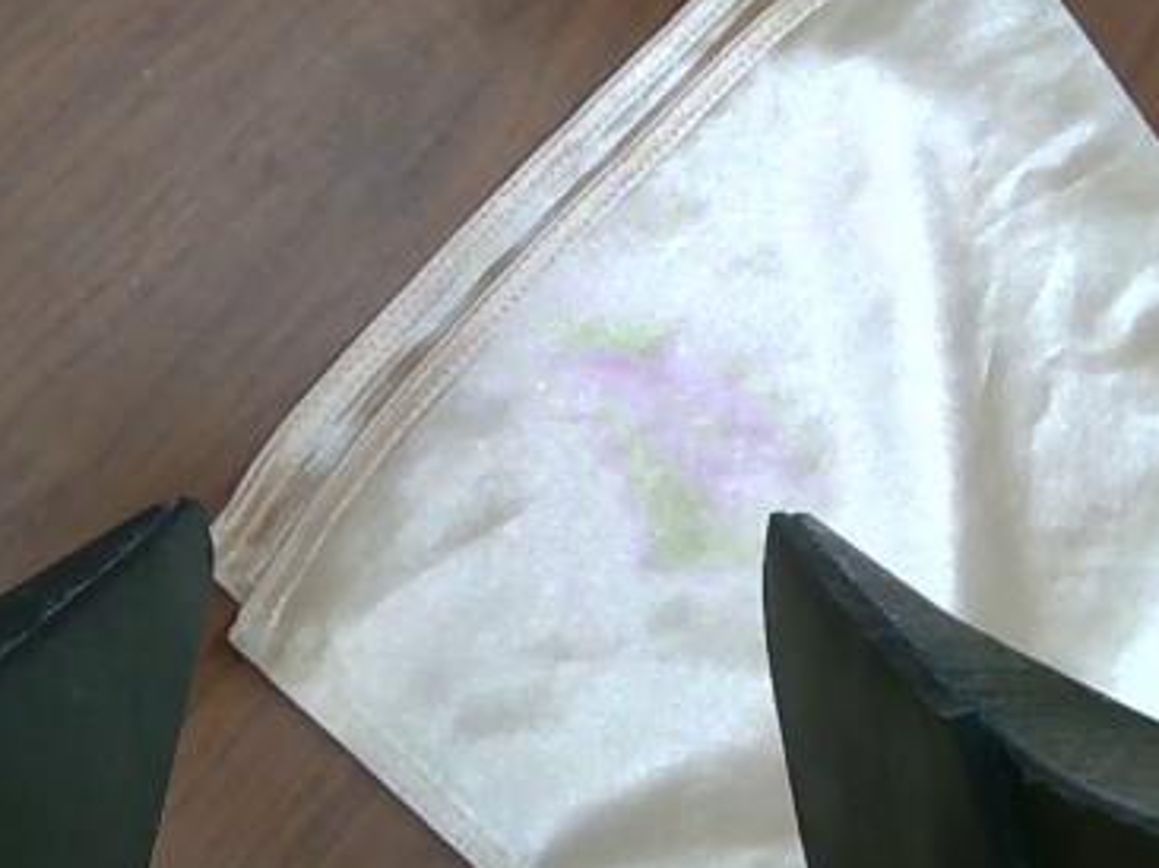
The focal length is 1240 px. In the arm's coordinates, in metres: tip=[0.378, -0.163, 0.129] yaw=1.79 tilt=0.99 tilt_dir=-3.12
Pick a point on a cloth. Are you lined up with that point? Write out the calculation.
Cloth: at (862, 261)
Where the gripper would land if lowered straight down: (344, 512)
Error right in the image ≈ 0.125 m
Error up in the image ≈ 0.060 m
Image right, in the arm's axes = (cos(yaw), sin(yaw)) = (cos(1.79), sin(1.79)) = (-0.217, 0.976)
Image up, in the arm's axes = (-sin(yaw), cos(yaw)) = (-0.976, -0.217)
Move = error right × image right + error up × image up = 0.125 × (-0.217, 0.976) + 0.060 × (-0.976, -0.217) = (-0.086, 0.109) m
Goal = tip + move = (0.378, -0.163) + (-0.086, 0.109) = (0.292, -0.054) m
Distance to move = √((-0.086)² + 0.109²) = 0.139 m
Lined up (within 0.02 m)? 0.139 ≥ 0.02, so no
